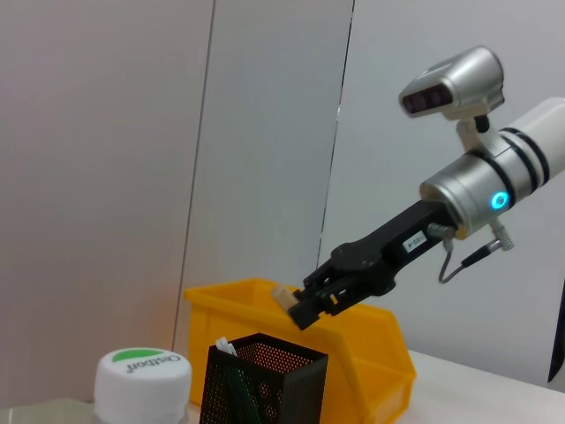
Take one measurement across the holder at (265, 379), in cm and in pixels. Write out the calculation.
Actual size ≈ 9.7 cm
Opposite edges: (205, 378), (325, 378)
Apparent size = 325 - 205 = 120 px
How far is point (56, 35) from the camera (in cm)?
45.0
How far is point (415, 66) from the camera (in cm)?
93.8
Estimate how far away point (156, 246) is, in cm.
59.3
